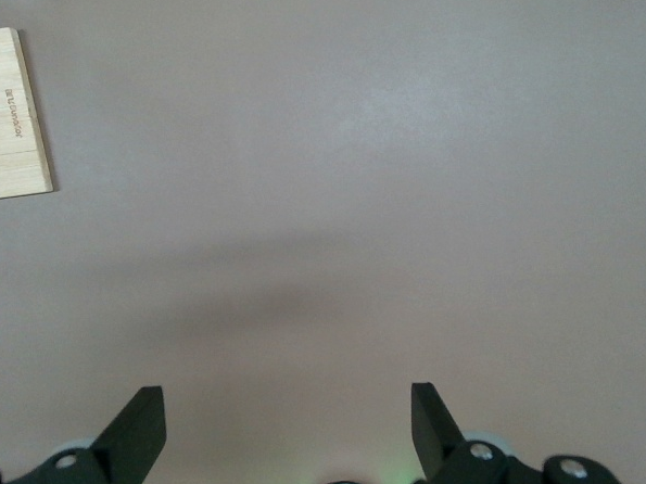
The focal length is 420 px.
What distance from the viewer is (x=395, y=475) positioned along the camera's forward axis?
2.349 feet

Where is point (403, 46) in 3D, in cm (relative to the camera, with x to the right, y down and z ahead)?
(11.4, -27.8, 59.2)

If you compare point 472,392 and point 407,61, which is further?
point 472,392

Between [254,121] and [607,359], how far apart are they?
2.169ft

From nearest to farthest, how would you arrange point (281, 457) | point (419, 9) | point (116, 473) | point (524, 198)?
1. point (116, 473)
2. point (419, 9)
3. point (524, 198)
4. point (281, 457)

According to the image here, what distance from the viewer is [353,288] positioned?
0.659 meters

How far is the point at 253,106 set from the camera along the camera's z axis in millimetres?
614

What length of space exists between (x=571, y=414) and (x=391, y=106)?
569mm

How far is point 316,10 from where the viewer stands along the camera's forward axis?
587 mm

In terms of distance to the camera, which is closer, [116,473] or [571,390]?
[116,473]

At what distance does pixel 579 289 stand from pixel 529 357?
0.131 m

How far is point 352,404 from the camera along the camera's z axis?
69.5 cm

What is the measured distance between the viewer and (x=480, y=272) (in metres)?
0.647

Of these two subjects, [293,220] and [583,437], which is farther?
[583,437]

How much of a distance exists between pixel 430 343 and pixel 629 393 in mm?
327

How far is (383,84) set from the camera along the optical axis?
602mm

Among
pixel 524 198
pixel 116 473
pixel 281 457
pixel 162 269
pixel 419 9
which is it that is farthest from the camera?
pixel 281 457

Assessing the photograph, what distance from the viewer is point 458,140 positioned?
0.613 meters

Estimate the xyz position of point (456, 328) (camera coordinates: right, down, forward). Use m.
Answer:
(0.210, 0.136, 0.664)

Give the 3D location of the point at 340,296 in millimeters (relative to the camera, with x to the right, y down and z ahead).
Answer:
(27, 86, 662)

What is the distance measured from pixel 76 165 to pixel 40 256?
164 millimetres

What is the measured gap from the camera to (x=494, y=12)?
579 mm

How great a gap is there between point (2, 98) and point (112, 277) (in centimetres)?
30.9
